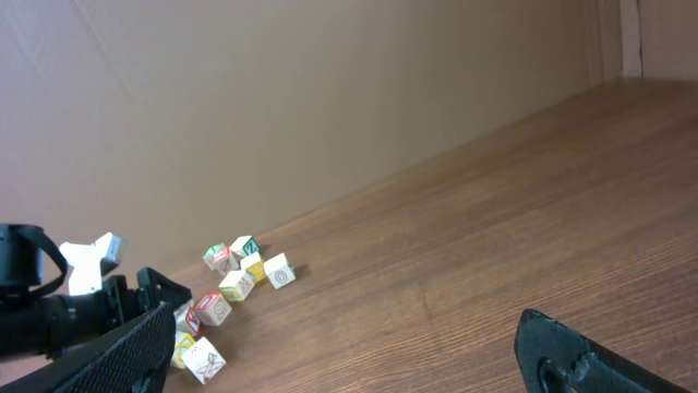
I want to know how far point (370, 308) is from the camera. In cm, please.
Approximately 36.6 cm.
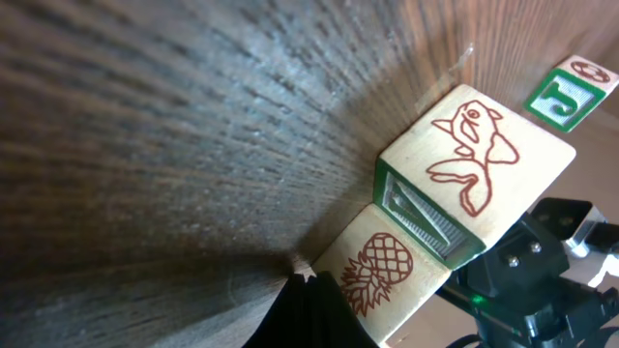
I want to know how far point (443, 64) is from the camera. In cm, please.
Approximately 6.5 cm.
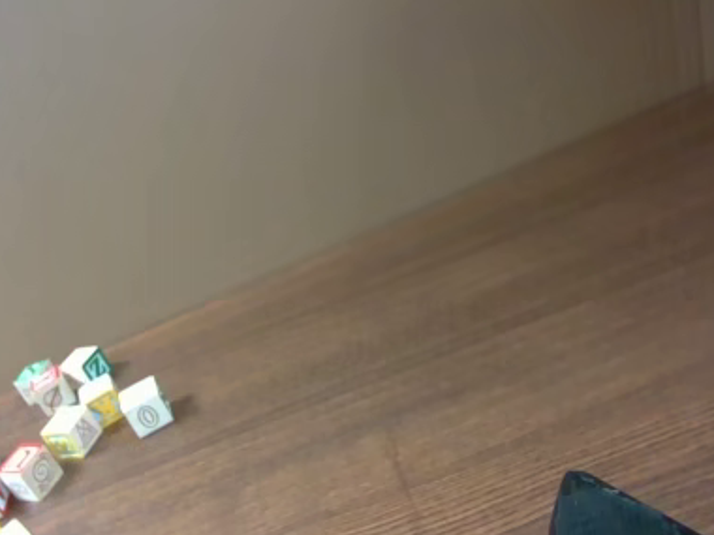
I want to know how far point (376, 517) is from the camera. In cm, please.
Approximately 31.9 cm.
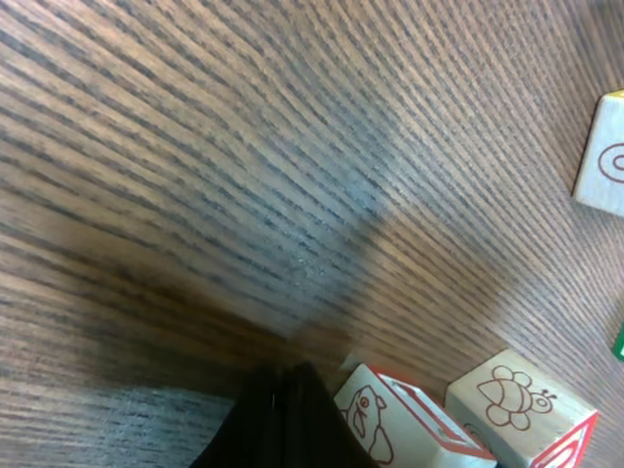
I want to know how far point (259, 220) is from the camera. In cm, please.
Approximately 7.8 cm.
